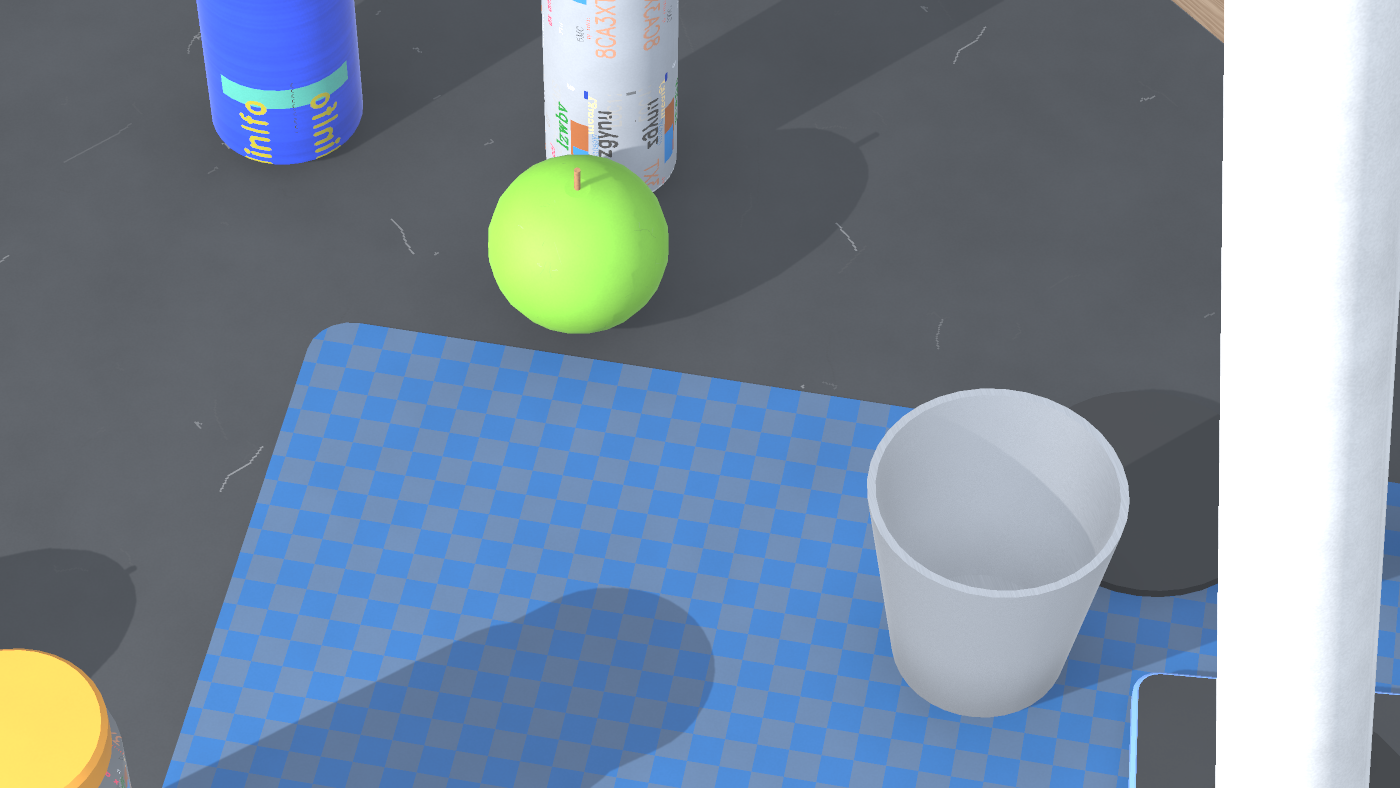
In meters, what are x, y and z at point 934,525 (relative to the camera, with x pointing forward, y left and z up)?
(1.314, -0.085, -0.048)

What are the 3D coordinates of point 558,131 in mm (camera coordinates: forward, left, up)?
(1433, 56, 104)

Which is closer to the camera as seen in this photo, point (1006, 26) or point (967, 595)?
point (967, 595)

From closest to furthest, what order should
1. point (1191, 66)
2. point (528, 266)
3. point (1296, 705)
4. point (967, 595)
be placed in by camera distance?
1. point (1296, 705)
2. point (967, 595)
3. point (528, 266)
4. point (1191, 66)

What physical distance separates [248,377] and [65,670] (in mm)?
263

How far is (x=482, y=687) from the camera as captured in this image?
1.31 meters

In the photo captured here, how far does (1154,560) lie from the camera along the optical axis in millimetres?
1343

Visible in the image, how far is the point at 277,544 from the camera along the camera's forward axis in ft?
4.42

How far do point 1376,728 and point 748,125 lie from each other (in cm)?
37.3

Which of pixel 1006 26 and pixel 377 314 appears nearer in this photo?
pixel 377 314

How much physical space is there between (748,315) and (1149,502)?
0.18 metres

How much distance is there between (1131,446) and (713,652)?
0.18 meters

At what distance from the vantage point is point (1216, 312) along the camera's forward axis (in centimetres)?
142.5

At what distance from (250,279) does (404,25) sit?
0.15 metres

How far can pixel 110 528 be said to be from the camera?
1352 millimetres

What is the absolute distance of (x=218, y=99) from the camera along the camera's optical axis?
56.97 inches

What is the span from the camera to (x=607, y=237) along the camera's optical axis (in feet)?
4.49

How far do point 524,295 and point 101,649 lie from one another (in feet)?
0.69

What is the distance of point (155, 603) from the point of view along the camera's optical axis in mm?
1331

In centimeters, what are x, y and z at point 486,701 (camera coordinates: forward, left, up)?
(130.5, 7.7, -11.1)

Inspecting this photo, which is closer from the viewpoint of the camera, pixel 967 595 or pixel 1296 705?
pixel 1296 705

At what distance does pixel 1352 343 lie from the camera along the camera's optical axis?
2.969ft

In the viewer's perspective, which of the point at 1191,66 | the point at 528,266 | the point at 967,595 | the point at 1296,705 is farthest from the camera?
the point at 1191,66
